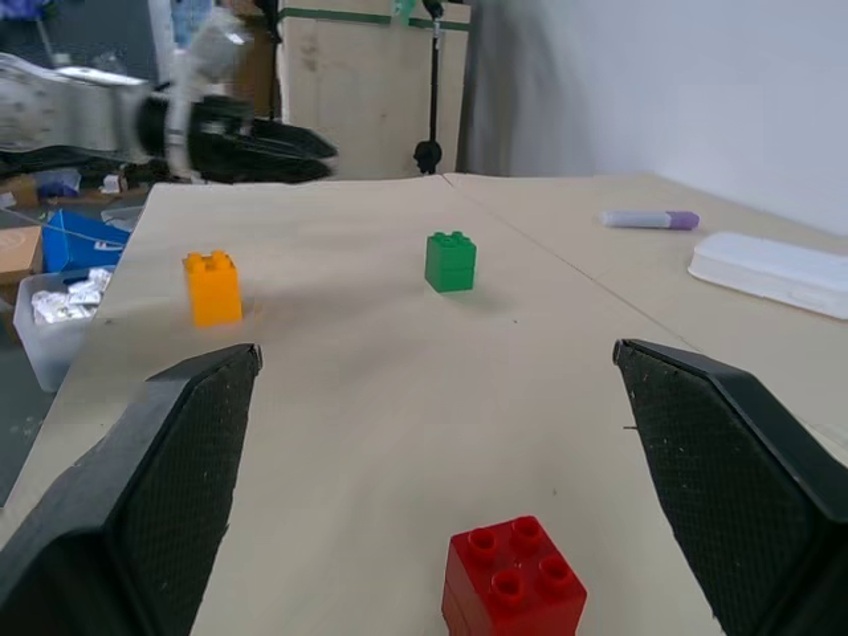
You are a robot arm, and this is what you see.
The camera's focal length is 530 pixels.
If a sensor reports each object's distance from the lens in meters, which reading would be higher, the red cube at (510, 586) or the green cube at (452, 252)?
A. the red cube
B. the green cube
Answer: B
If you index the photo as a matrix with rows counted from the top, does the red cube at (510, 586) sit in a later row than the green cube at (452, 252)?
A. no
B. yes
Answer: B
